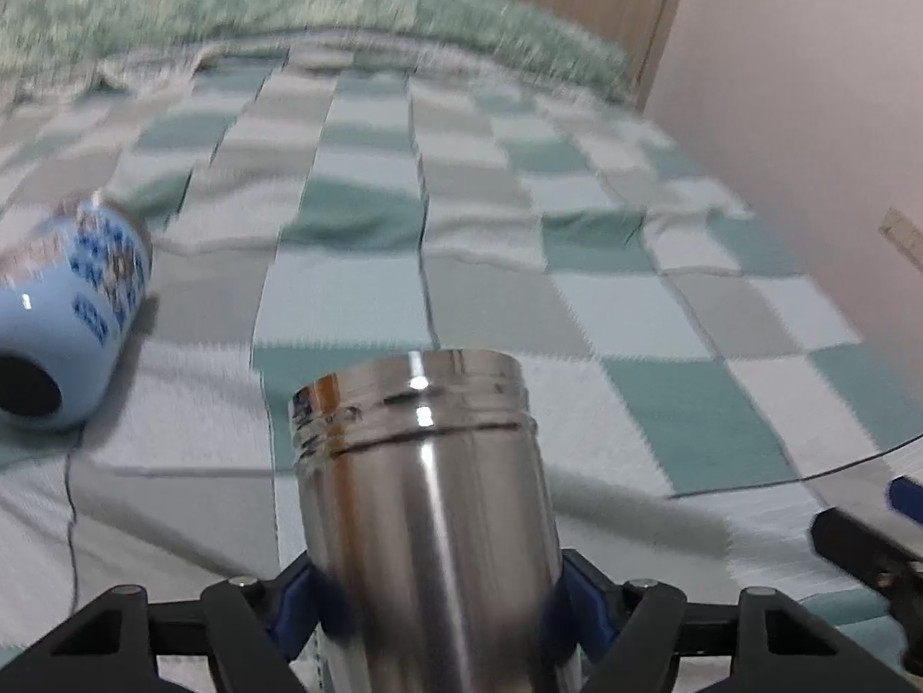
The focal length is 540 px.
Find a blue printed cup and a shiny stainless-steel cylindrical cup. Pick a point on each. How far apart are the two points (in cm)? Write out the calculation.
Blue printed cup: at (61, 315), depth ≈ 18.0 cm
Shiny stainless-steel cylindrical cup: at (427, 535), depth ≈ 10.4 cm
Difference in the image plane ≈ 17.2 cm
Depth difference = 18.0 - 10.4 = 7.6 cm
Straight-line distance = sqrt(difference in the image plane^2 + depth difference^2) = sqrt(17.2^2 + 7.6^2) = 18.8 cm
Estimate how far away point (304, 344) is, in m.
0.279
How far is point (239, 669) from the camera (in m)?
0.069
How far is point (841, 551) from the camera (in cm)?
14.7
